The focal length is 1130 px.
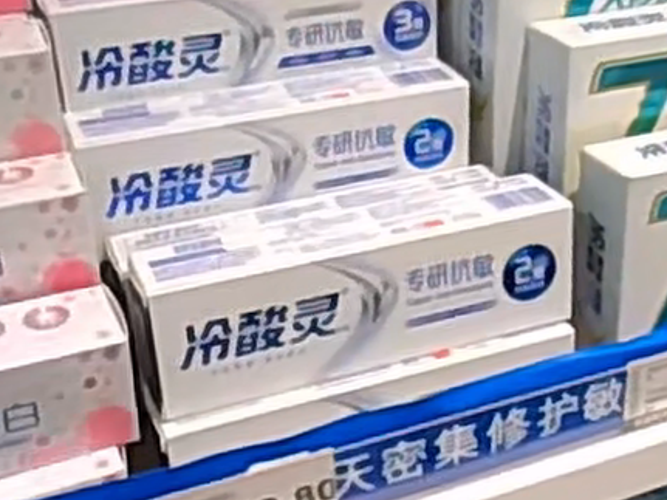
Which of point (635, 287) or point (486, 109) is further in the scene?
point (486, 109)

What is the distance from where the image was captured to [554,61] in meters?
0.530

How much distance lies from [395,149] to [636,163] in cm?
11.9

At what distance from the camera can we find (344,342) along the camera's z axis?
19.08 inches

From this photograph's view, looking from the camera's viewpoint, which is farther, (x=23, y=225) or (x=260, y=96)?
(x=260, y=96)

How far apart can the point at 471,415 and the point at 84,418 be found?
0.544 feet

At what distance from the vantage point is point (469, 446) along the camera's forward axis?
1.672 ft

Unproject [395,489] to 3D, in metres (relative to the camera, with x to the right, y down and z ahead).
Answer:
(0.028, 0.107, 0.507)

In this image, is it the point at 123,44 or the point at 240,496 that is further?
the point at 123,44

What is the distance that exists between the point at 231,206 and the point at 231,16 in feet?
0.302

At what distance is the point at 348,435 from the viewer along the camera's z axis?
0.486 m

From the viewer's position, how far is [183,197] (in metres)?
0.527

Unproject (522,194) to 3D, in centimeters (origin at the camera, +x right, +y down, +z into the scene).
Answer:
(8.6, -2.5, 50.7)

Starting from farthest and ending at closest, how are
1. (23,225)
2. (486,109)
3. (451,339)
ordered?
1. (486,109)
2. (451,339)
3. (23,225)

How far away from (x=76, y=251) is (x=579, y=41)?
24.6 centimetres

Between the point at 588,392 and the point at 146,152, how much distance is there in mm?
232

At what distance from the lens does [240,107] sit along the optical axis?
0.535 meters

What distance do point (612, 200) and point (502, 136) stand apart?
0.087 m

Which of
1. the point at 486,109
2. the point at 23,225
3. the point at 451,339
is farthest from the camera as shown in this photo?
the point at 486,109

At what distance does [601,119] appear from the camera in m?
0.534

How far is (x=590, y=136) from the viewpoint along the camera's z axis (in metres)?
0.534

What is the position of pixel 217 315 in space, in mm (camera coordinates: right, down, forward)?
(-46, 26, 462)

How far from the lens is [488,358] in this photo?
51.1 cm
